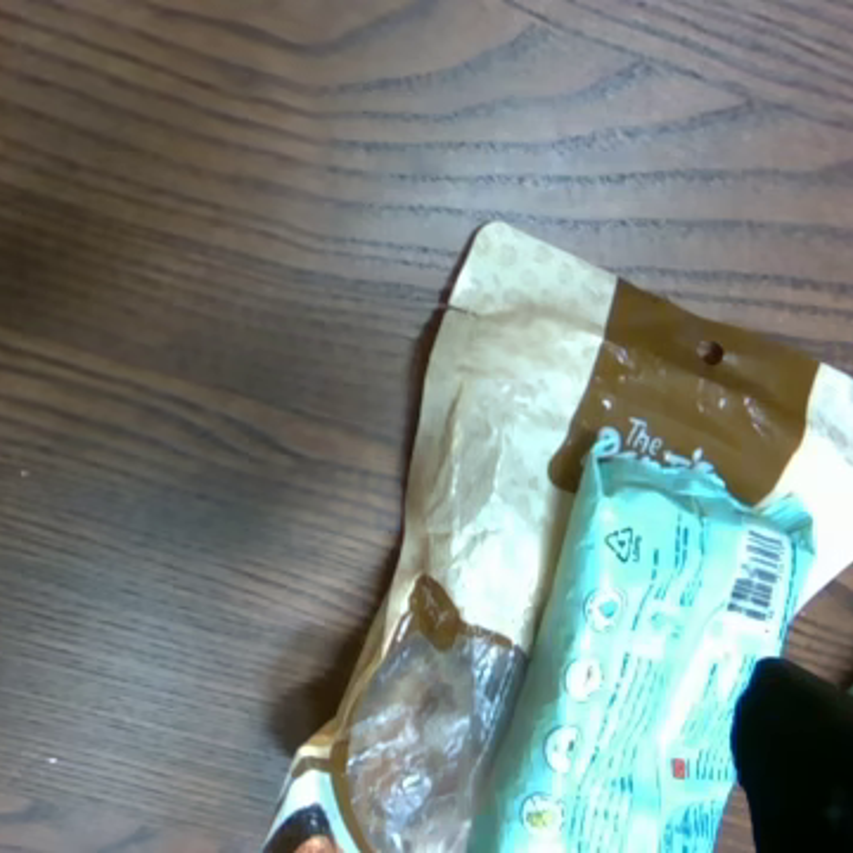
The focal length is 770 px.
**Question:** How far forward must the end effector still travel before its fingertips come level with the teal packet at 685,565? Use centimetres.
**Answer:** 9.8 centimetres ahead.

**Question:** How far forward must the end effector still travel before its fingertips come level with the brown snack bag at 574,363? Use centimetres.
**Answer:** 12.9 centimetres ahead.

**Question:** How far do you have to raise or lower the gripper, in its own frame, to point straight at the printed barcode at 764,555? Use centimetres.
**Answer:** It's 5.4 centimetres down in the gripper's frame.

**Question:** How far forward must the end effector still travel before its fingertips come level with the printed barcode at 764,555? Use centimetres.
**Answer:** 10.6 centimetres ahead.

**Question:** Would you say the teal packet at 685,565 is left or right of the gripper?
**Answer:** The answer is right.

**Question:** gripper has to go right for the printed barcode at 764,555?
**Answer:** yes

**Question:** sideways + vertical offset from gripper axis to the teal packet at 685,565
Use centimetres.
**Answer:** It's 9.6 centimetres right and 5.1 centimetres down.

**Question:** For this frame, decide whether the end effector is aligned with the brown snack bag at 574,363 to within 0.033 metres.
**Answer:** no

